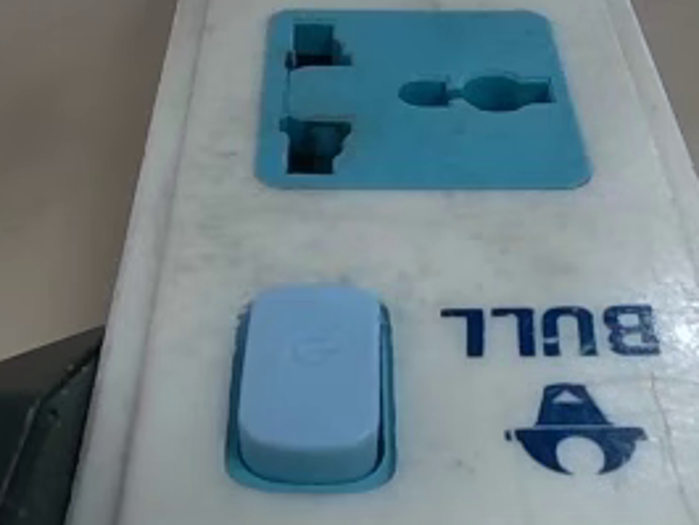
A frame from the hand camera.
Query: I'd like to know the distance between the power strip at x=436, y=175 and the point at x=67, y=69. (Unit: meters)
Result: 0.093
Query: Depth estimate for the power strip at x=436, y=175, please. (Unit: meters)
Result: 0.106
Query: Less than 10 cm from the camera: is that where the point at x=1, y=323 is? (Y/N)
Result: N
